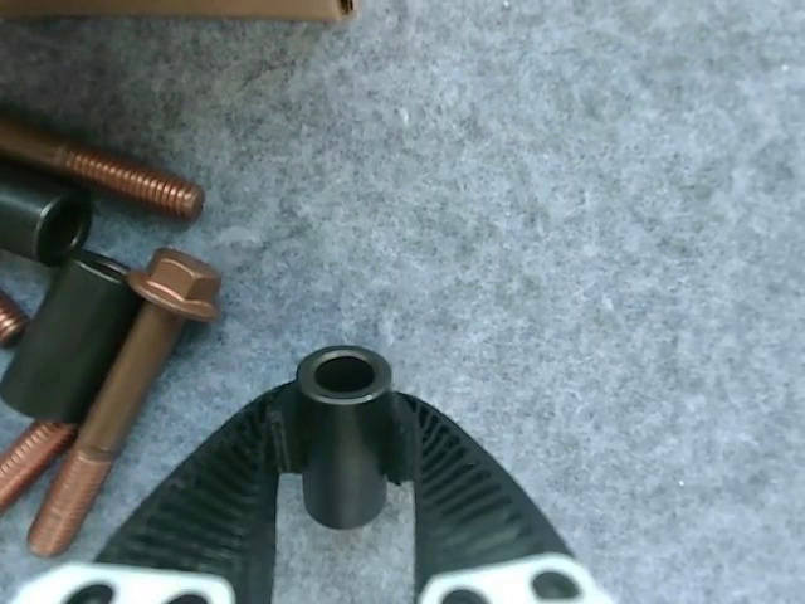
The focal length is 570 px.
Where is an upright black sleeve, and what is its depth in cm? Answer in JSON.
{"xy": [344, 442], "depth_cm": 10.6}
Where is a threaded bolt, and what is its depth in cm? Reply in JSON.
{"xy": [126, 164], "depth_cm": 12.1}
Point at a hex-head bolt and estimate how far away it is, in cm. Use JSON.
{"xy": [140, 365], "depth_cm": 12.1}
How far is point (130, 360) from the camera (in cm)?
12.0
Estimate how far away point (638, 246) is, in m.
0.129
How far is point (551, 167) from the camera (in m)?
0.128
